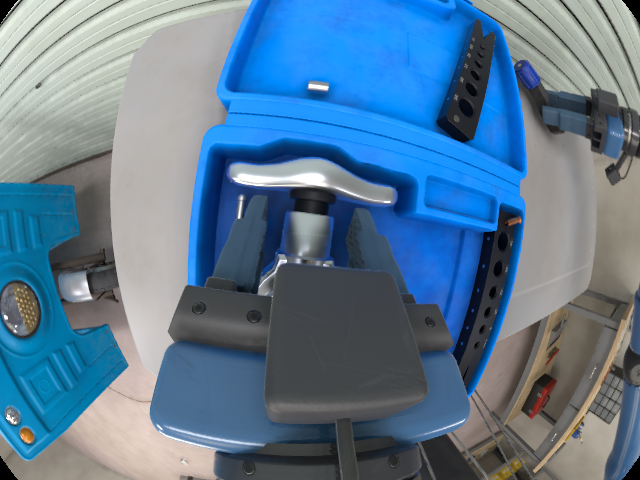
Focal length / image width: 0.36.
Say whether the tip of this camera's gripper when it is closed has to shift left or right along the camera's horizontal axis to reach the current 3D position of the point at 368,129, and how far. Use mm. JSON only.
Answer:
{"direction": "right", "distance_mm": 41}

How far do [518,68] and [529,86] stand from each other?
1.20 inches

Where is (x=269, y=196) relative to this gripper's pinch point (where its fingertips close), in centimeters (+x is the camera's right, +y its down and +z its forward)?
(-3.1, -1.9, 1.6)

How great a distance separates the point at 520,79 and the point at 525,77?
1.2 centimetres

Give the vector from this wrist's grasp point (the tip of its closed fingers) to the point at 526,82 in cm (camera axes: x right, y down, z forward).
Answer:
(29.6, -20.6, 2.0)

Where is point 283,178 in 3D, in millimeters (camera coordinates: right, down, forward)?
(-24, -40, 146)

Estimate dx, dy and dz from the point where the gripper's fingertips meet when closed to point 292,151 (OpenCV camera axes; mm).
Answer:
(-13, -52, 8)

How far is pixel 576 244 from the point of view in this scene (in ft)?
0.837

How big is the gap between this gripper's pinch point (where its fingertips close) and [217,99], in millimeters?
137

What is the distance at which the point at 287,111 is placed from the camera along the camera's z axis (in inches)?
5.51

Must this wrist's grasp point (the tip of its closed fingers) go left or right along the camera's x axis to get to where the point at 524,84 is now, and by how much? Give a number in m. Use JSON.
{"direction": "right", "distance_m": 0.299}

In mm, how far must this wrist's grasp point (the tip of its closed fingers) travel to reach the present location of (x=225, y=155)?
82

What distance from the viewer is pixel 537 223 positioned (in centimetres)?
22.6

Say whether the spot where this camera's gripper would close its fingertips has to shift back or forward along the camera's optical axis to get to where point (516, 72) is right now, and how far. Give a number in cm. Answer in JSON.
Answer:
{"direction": "forward", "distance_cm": 2.0}

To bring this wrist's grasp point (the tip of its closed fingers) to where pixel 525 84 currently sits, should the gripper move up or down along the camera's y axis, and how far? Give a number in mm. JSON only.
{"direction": "up", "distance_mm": 206}

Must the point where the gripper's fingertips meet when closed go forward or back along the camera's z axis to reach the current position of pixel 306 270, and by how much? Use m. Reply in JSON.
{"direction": "back", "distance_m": 0.103}

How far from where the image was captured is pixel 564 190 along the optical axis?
0.766 feet

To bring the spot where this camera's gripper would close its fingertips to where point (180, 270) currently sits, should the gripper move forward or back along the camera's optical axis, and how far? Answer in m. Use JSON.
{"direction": "forward", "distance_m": 0.021}

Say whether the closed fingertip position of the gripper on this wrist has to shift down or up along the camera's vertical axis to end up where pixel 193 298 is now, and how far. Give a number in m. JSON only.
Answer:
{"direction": "down", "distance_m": 0.033}

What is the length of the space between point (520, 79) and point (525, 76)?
0.53 inches
